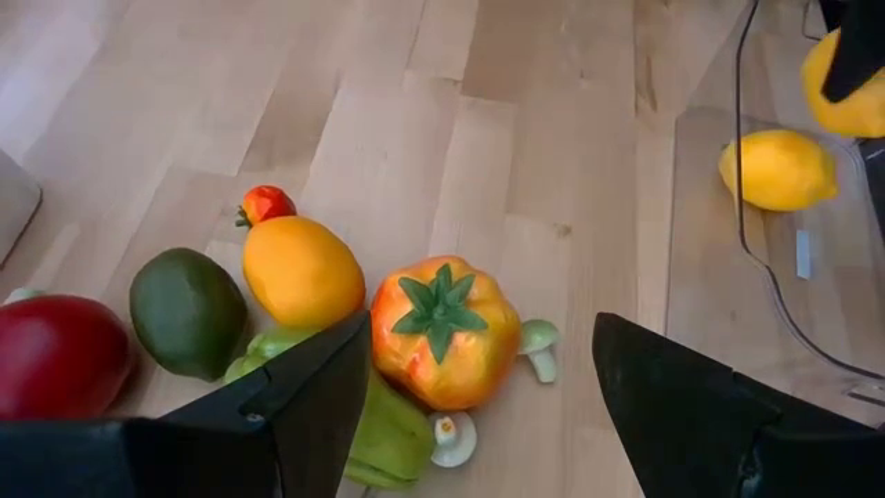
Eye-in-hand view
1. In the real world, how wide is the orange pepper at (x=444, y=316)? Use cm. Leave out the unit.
7.9
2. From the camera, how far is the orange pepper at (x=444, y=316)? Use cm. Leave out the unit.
21.7
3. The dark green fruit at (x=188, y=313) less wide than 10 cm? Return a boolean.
true
